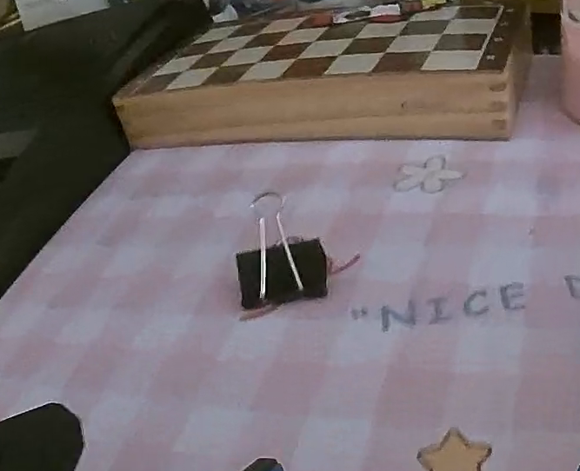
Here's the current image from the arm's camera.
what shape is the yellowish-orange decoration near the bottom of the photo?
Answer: a five-pointed star
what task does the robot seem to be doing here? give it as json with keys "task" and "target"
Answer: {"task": "probably reaching to pick something up", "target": "black binder clip"}
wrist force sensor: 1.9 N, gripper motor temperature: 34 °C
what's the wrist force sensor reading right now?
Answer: 1.9 N
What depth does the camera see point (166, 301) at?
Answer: approx. 33.3 centimeters
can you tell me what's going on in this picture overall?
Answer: a black binder clip with silver wire handles stands on a pink and white checked surface, with a bit of reddish string or wire by it. behind it is a wooden box with a checkerboard top, and the cloth has lettering plus a flower and a star on it. dark gripper parts poke in at the bottom edge.
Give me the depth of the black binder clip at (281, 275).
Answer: approx. 30.4 centimeters
